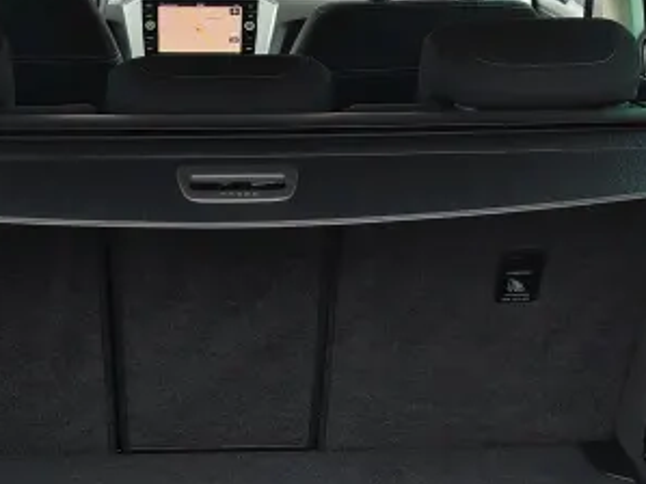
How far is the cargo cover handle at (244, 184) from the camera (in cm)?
176.0
